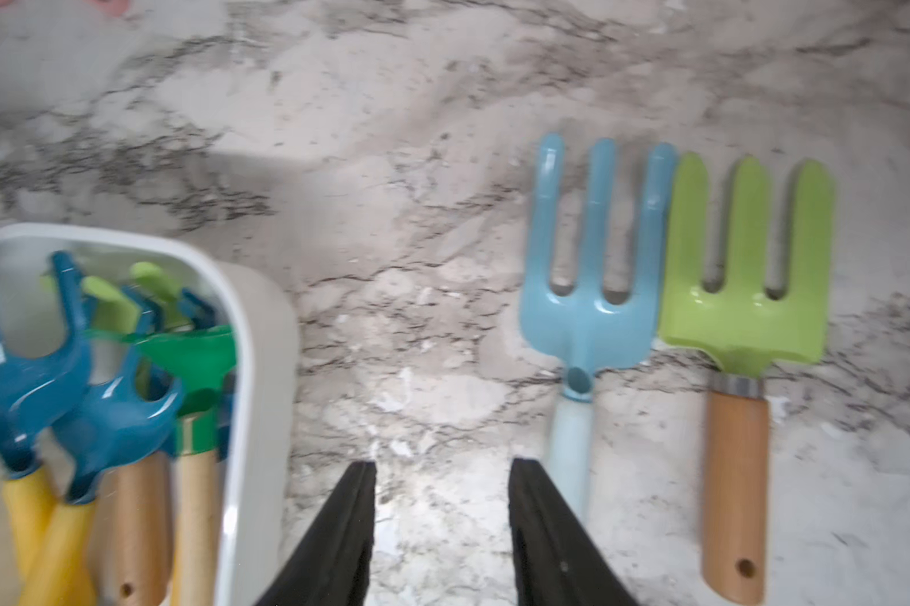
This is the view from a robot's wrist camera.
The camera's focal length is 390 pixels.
Which direction, left or right in the image, do you nudge the light blue hand rake at pixel x=599, y=335 to move it nearer the lime-green rake at pixel x=749, y=328?
a) left b) right
b)

Of the lime-green rake at pixel x=749, y=328 and the light blue hand rake at pixel x=599, y=335, how many sit further right in the photo than the light blue hand rake at pixel x=599, y=335: none or one?
a) none b) one
b)

